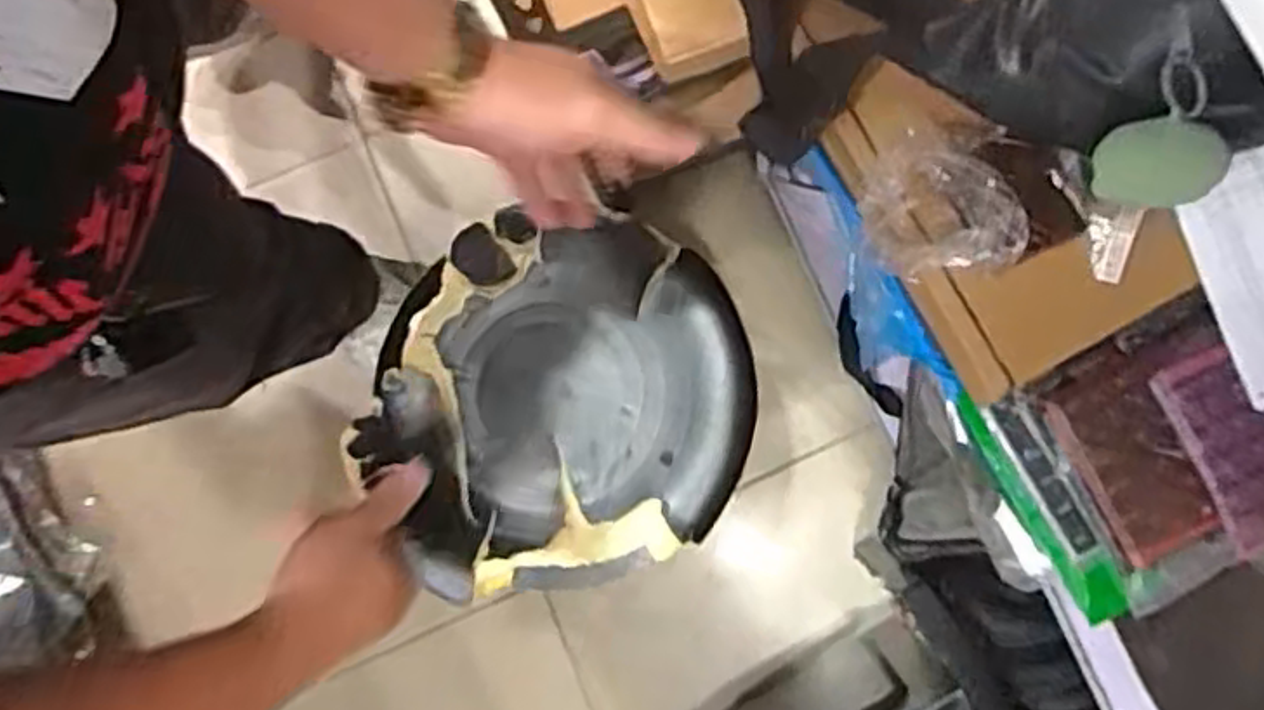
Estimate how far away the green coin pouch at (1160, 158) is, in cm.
55.3
